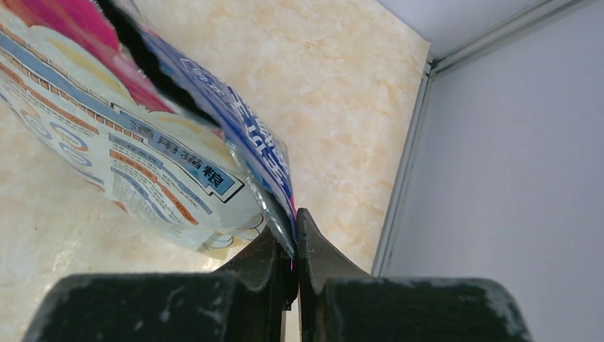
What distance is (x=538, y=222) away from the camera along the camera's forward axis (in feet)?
1.277

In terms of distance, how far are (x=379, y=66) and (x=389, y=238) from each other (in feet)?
1.035

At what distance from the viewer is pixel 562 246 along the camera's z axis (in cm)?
35.6

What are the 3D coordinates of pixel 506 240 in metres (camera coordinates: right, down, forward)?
(0.277, 0.091, 0.414)

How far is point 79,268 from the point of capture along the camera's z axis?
33.9 centimetres

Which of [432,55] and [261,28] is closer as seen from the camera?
[261,28]

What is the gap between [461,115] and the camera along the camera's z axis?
1.894 feet

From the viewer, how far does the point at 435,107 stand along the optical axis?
65.2cm

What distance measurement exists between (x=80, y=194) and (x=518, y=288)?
534 millimetres

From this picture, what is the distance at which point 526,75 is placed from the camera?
1.617 ft

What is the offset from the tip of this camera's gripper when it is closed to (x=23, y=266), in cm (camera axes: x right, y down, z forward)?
(-28.8, 7.7, 17.0)

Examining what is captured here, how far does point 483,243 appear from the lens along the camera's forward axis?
0.438m

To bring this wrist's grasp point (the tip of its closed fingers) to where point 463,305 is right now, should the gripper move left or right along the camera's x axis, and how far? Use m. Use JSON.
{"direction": "right", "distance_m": 0.020}

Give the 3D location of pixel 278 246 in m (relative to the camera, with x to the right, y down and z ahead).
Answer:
(-0.008, 0.023, 0.097)

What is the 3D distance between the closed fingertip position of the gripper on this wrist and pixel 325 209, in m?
0.339

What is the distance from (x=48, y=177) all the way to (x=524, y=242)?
57.7 centimetres

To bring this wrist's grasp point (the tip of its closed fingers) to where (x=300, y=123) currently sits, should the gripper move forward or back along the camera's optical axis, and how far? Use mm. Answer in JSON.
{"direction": "forward", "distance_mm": 336}

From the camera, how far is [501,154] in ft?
1.552

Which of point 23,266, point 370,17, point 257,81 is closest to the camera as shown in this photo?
point 23,266

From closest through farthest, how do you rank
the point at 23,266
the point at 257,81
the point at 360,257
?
the point at 23,266 < the point at 257,81 < the point at 360,257

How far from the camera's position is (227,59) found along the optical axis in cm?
44.7

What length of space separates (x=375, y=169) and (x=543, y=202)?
9.37 inches

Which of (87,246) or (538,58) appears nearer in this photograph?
(87,246)

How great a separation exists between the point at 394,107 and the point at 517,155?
0.706 feet

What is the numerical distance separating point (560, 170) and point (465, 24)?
345 millimetres

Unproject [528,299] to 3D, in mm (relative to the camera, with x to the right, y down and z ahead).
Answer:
(270, 151, 362)
